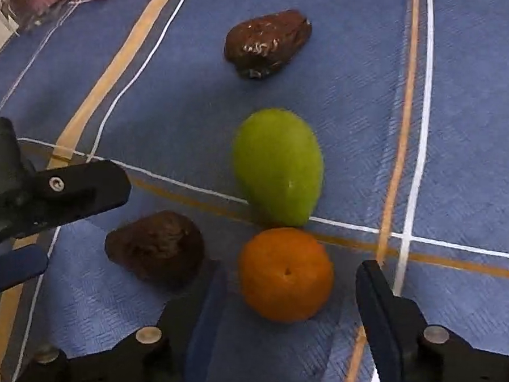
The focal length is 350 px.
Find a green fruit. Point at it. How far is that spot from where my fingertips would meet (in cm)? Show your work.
Where the fingertips would meet: at (290, 276), depth: about 12.9 cm
Green fruit: at (278, 162), depth: about 13.2 cm
Forward = object depth - fingertip depth = 13.2 - 12.9 = 0.3 cm
Right of the fingertips: about -0.5 cm
Down from the fingertips: about -4.3 cm
Total distance = sqrt(forward^2 + right^2 + down^2) = sqrt(0.3^2 + (-0.5)^2 + (-4.3)^2) = 4.3 cm
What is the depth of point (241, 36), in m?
0.177
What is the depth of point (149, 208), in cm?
17.2
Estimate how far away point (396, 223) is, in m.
0.139
